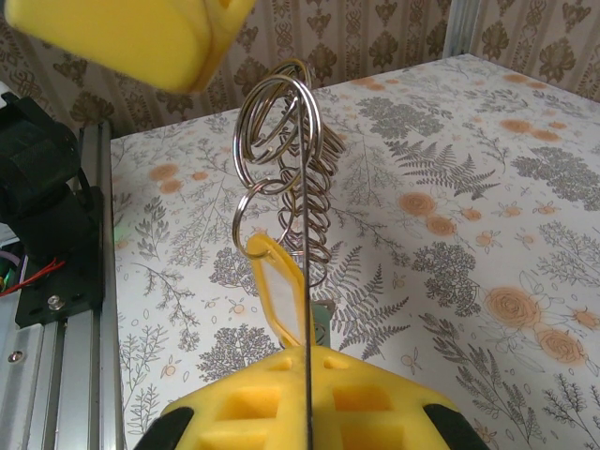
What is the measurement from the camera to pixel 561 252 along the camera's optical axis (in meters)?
0.339

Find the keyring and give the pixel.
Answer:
[281, 131]

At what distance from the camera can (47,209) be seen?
0.333 meters

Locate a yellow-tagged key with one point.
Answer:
[278, 281]

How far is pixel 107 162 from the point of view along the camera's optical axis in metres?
0.525

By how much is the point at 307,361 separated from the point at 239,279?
10.73 inches

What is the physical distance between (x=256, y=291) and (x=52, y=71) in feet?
1.661

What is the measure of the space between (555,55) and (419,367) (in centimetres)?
64.7

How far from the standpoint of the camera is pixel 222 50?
75mm

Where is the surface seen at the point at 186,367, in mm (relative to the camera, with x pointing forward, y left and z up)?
(282, 90, -111)

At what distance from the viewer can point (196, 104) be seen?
0.674 metres

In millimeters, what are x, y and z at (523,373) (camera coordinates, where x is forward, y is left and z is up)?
(259, -158, -107)

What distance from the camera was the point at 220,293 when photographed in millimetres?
333

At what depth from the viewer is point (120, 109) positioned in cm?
62.7

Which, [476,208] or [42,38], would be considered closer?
[42,38]

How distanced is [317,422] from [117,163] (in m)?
0.547

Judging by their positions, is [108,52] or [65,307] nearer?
[108,52]

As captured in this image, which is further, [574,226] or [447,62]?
[447,62]

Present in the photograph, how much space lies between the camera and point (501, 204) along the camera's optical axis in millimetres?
395
